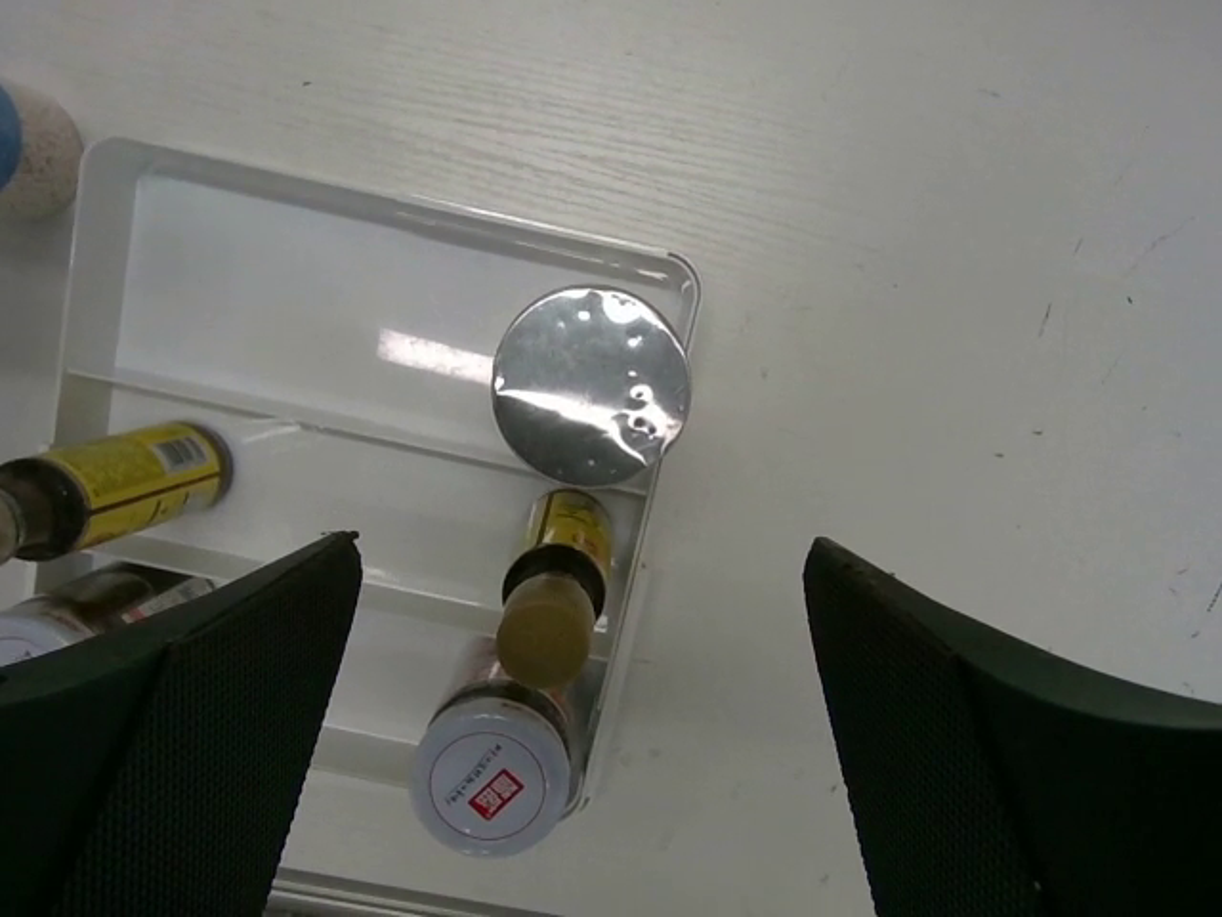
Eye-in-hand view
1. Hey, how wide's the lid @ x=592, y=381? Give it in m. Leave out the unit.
0.055
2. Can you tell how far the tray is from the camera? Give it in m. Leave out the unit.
0.353
